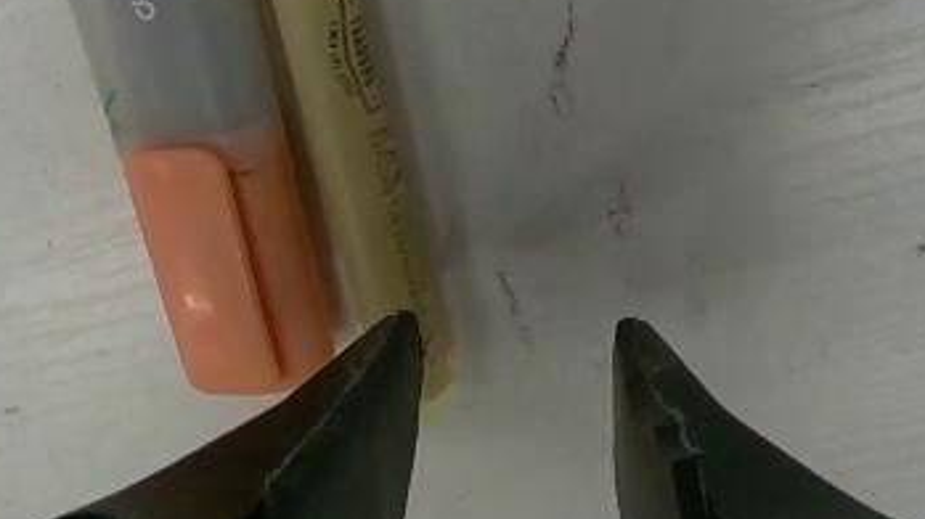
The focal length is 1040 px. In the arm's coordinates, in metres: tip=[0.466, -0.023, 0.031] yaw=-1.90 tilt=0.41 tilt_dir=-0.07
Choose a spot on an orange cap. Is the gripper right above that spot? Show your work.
Orange cap: pixel (229, 242)
Spot straight below the gripper: (528, 289)
Offset right in the image ≈ -0.040 m
Offset up in the image ≈ 0.015 m
Image right, in the arm's axes = (cos(yaw), sin(yaw)) = (cos(-1.90), sin(-1.90)) = (-0.323, -0.946)
Image up, in the arm's axes = (-sin(yaw), cos(yaw)) = (0.946, -0.323)
Move = offset right · image right + offset up · image up = -0.040 · (-0.323, -0.946) + 0.015 · (0.946, -0.323) = (0.027, 0.033) m
Target = tip + move = (0.466, -0.023) + (0.027, 0.033) = (0.493, 0.010) m
Length of the move = √(0.027² + 0.033²) = 0.043 m
Lined up (within 0.02 m)? 0.043 ≥ 0.02, so no
